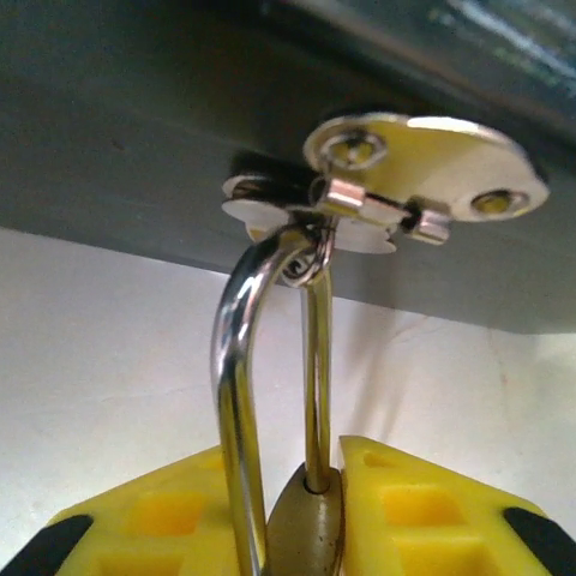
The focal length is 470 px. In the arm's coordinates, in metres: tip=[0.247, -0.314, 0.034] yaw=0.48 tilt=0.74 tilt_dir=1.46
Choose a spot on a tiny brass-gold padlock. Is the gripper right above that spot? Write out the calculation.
Tiny brass-gold padlock: pixel (306, 534)
Spot straight below the gripper: (296, 463)
Error right in the image ≈ -0.006 m (as if seen from straight overhead; perspective puts the point's pixel right of the landing spot)
Error up in the image ≈ -0.008 m
Image right, in the arm's axes = (cos(yaw), sin(yaw)) = (cos(0.48), sin(0.48)) = (0.887, 0.462)
Image up, in the arm's axes = (-sin(yaw), cos(yaw)) = (-0.462, 0.887)
Move = error right · image right + error up · image up = -0.006 · (0.887, 0.462) + (-0.008) · (-0.462, 0.887) = (-0.002, -0.010) m
New position = tip + move = (0.247, -0.314) + (-0.002, -0.010) = (0.245, -0.324) m
Distance to move = √((-0.002)² + (-0.010)²) = 0.010 m
Lined up (within 0.02 m)? 0.010 < 0.02, so yes
